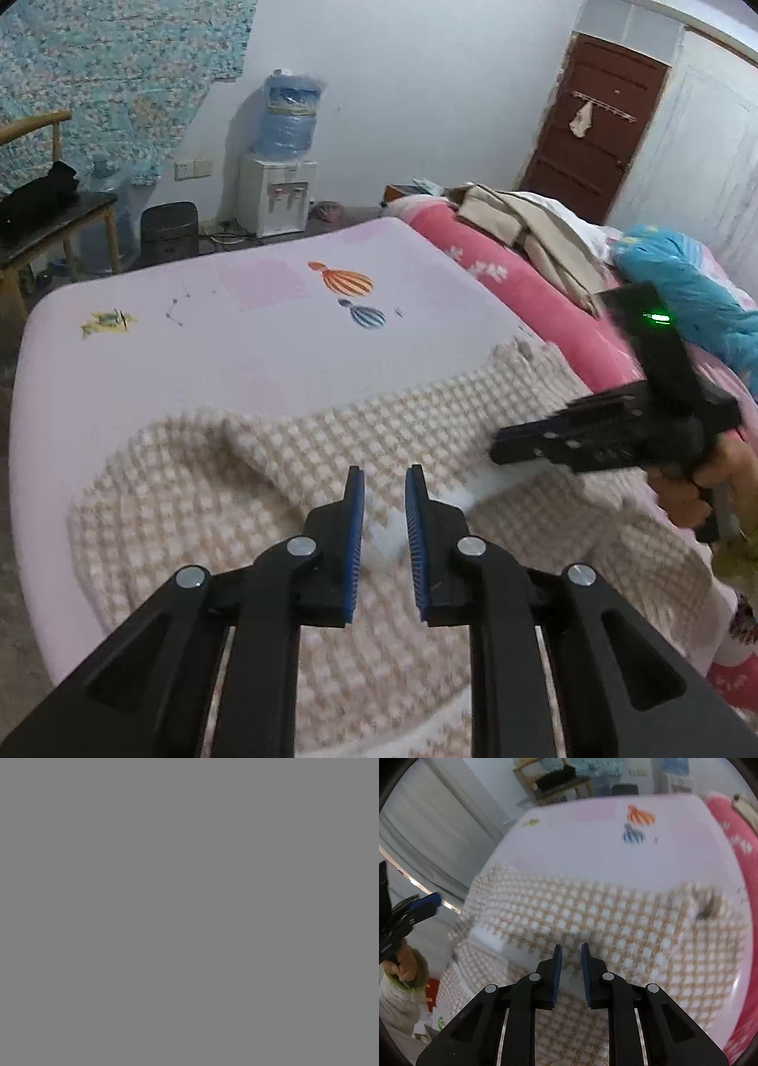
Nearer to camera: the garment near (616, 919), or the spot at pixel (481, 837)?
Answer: garment near (616, 919)
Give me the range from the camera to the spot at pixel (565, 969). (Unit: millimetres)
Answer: 121
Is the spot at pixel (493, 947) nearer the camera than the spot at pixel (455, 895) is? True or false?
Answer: true
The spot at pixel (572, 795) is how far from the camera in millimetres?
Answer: 1156
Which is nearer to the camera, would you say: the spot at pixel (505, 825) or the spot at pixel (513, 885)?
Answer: spot at pixel (513, 885)
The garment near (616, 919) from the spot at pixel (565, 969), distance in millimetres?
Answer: 62
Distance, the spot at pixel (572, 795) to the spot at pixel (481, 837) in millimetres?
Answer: 1017
